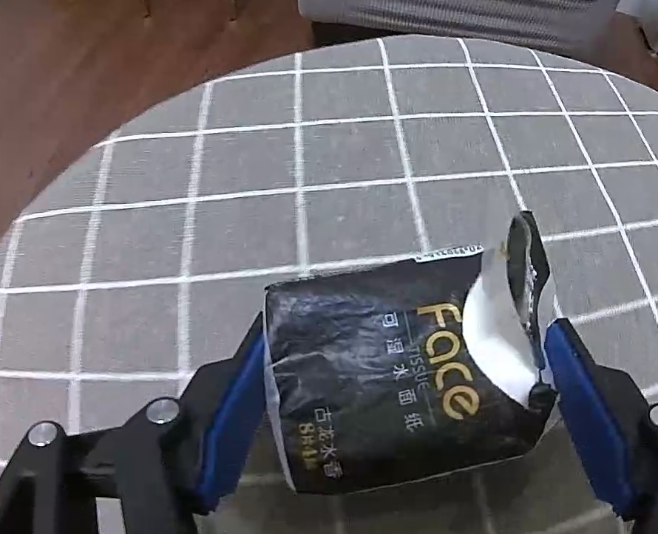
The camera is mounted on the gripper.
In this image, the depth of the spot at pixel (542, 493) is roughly 4.4 inches.
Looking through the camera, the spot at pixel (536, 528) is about 4.3 inches away.
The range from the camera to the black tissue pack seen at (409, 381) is 4.0 inches.
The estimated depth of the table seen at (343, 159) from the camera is 6.7 inches.
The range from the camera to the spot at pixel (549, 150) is 6.8 inches.
